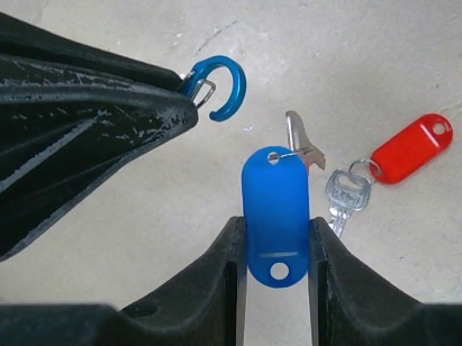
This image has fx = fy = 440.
Sorting the red-tagged key @ (427, 136) and the silver key @ (347, 190) by pixel x in descending order, which comes first, the red-tagged key @ (427, 136) or the silver key @ (347, 190)?
=> the red-tagged key
If the red-tagged key @ (427, 136) is dragged toward the blue plastic tag @ (275, 189), which side of the red-tagged key @ (427, 136) leads, left or right?
=> left
Suppose a tracker confused the two and placed the silver key @ (347, 190) at the blue plastic tag @ (275, 189)'s location. In the image, is its error toward the left or right?
=> left
Would the red-tagged key @ (427, 136) take up more of the picture if it were relocated to the blue plastic tag @ (275, 189)'s position?
=> yes
In the OpenGL convention, where the camera looks down the negative z axis, which object has a z value nearer to zero, the blue plastic tag @ (275, 189) or the silver key @ (347, 190)?
=> the blue plastic tag
